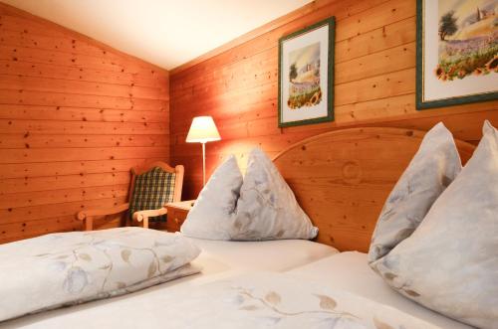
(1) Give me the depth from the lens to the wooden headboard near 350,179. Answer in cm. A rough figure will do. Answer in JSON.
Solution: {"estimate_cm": 235}
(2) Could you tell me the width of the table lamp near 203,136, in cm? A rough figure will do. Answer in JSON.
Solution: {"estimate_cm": 26}
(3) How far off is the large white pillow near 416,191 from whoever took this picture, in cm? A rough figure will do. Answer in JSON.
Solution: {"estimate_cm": 176}
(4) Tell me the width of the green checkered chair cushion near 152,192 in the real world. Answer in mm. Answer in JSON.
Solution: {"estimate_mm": 337}
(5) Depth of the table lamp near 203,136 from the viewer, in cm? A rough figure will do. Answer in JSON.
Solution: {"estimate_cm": 329}
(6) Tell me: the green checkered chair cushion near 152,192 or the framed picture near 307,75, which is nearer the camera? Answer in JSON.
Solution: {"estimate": "framed picture"}
